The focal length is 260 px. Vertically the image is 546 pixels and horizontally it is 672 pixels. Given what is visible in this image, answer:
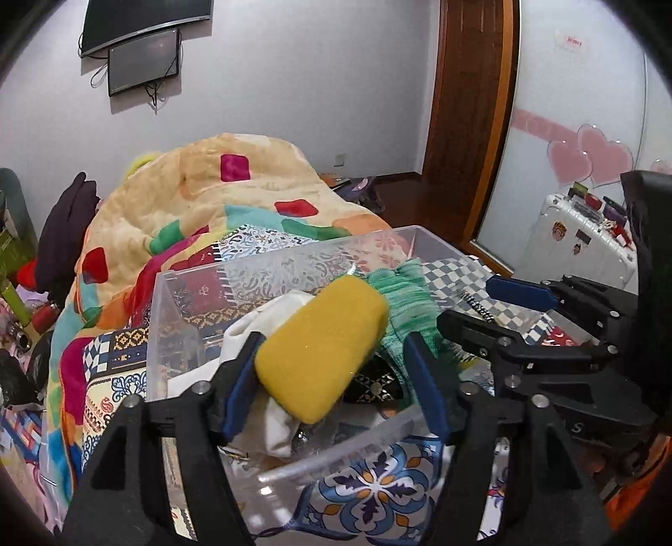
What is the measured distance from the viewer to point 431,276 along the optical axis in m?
0.257

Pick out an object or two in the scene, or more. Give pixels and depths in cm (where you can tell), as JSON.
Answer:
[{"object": "clear plastic bin", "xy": [180, 279]}, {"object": "white cloth", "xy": [286, 310]}, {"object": "green knit cloth", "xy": [402, 295], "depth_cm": 17.0}, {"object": "patterned bedspread", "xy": [369, 492], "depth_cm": 11.5}]

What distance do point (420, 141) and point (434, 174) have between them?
32.7 centimetres

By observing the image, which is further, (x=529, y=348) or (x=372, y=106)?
(x=372, y=106)

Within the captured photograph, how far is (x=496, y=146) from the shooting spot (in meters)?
0.917

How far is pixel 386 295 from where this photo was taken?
0.171 meters

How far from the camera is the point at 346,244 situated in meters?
0.231

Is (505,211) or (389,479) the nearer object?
(389,479)

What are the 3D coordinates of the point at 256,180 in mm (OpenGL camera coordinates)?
(-211, 239, -629)

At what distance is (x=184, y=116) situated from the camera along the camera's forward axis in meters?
1.015

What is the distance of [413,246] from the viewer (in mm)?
270

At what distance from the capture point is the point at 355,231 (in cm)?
48.2

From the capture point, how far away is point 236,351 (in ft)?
0.347

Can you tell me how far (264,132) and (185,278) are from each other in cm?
146.6

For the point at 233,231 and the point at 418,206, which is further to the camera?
the point at 418,206

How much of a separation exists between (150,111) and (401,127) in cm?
179.5

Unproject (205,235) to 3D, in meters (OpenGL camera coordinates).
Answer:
(-0.197, 0.054, -0.349)

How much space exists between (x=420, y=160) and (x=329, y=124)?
38.67 inches
